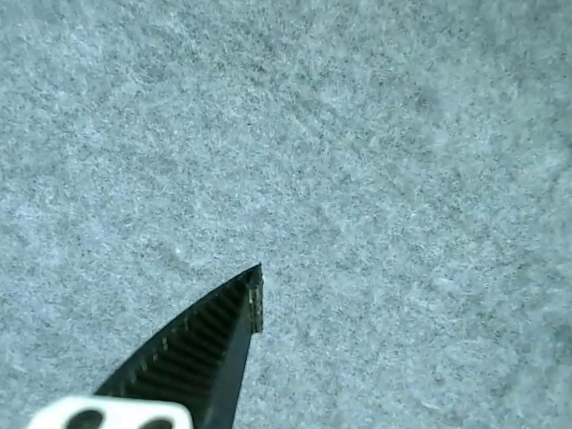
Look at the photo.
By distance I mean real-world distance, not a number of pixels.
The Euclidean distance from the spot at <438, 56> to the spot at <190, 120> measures 11 centimetres.
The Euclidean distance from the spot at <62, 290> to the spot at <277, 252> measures 10 centimetres.
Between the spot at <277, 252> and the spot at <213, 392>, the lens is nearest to the spot at <213, 392>.
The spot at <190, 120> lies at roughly 18 centimetres from the camera.
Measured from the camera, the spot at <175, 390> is 8 centimetres away.
